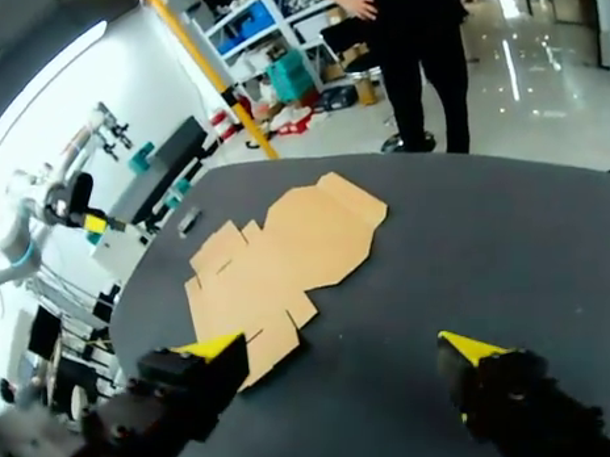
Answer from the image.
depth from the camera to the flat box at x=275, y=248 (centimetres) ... 48.9
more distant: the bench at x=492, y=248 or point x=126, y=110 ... point x=126, y=110
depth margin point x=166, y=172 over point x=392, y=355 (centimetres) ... 111.9
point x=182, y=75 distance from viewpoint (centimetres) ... 292.5
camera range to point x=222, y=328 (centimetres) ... 43.6
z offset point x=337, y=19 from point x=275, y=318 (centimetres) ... 148.4
